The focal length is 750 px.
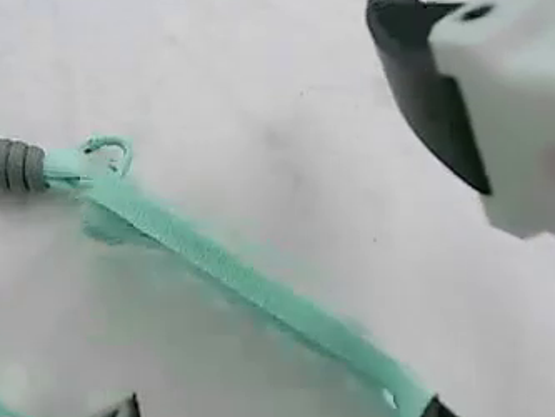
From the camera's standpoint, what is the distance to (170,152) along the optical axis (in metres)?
0.26

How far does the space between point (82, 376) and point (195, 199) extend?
71mm

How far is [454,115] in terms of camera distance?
5.34 inches

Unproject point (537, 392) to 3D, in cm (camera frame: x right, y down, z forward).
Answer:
(7.7, 5.5, 23.1)

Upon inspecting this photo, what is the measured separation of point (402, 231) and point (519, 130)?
130 millimetres

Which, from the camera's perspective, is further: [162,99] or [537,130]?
[162,99]

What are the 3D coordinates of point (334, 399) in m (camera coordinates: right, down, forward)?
(0.017, 0.058, 0.228)

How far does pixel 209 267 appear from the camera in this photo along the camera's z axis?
0.24 m

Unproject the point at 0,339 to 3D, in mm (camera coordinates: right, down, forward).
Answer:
(-90, 42, 234)

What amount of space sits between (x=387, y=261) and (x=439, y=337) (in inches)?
1.15

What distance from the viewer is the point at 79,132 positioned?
10.48 inches

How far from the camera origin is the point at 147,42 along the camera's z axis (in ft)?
0.93

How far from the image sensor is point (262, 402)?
0.23 m

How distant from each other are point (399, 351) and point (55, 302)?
0.11 meters

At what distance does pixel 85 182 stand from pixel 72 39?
0.208 ft

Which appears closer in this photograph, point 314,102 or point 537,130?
point 537,130

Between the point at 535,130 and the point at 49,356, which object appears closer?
the point at 535,130

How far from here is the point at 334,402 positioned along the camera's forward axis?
22.7 cm

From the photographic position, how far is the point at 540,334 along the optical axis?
0.783ft

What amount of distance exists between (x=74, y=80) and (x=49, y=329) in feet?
0.31

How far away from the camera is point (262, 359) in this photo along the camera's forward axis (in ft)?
0.76
